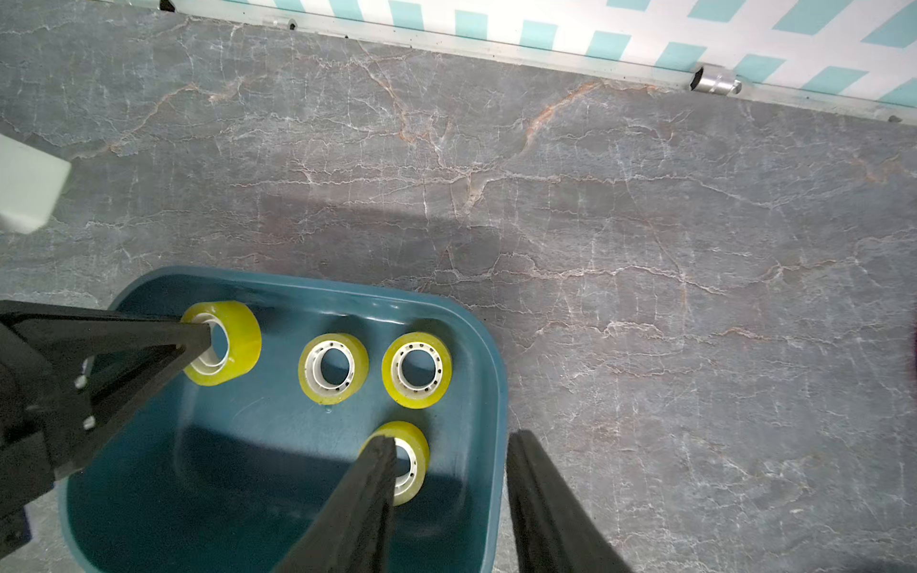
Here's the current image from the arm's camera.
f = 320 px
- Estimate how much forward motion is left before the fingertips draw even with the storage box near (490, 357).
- approx. 7.5 centimetres
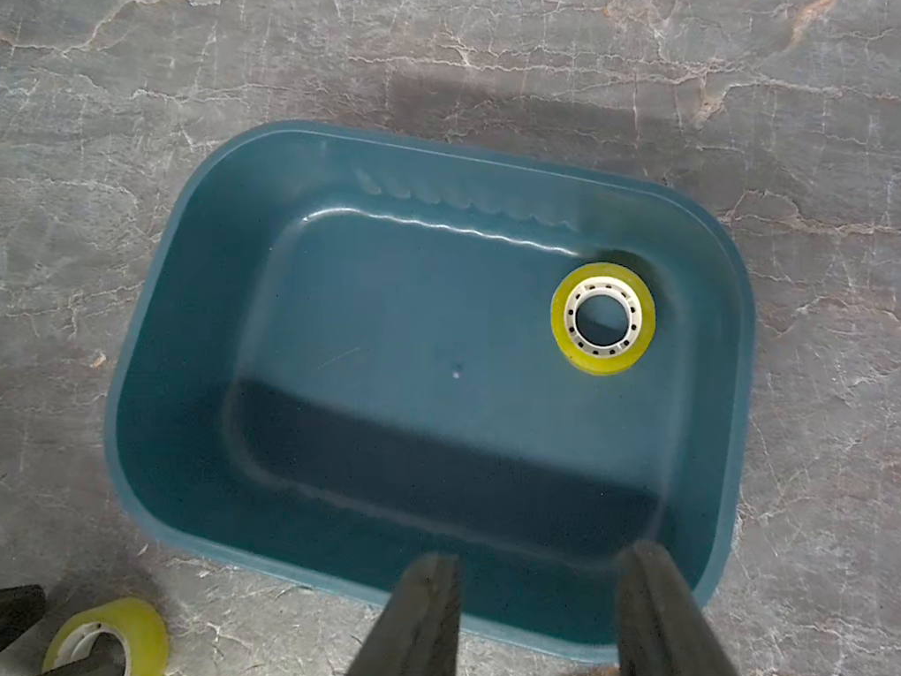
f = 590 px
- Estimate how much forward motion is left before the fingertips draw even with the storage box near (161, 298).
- approx. 15.8 centimetres
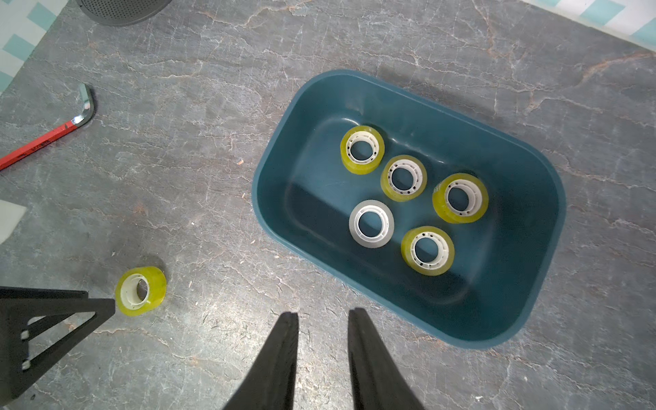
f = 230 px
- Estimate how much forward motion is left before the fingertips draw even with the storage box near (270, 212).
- approx. 13.7 centimetres
